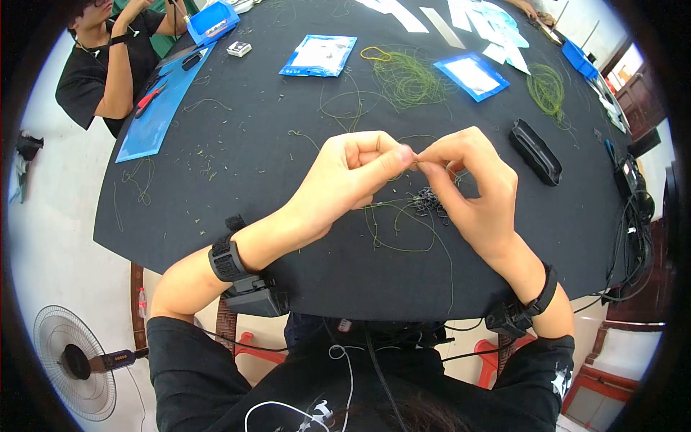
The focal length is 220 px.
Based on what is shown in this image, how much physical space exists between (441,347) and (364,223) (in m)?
0.986

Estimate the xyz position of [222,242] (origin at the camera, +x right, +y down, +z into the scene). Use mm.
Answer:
(-109, 23, 173)

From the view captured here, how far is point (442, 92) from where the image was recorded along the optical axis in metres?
0.269

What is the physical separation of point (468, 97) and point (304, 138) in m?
0.258

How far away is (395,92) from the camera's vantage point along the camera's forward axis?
27.1 cm

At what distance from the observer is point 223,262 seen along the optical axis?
6.72 inches

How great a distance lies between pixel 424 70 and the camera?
27.9 centimetres

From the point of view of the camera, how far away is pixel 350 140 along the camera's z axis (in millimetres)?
172

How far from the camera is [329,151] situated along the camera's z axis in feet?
0.551

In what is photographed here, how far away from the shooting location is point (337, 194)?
0.151 m

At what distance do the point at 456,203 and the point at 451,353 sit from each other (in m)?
1.098

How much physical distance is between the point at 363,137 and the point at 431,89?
0.639 ft

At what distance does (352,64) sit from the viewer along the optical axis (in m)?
0.291

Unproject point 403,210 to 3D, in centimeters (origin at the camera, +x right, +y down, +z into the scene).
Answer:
(6.5, -0.7, 23.9)

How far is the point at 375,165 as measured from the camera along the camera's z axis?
154 mm

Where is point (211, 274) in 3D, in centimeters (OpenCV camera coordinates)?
(-13.1, 5.6, 18.1)

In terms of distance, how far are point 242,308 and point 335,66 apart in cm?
35.2
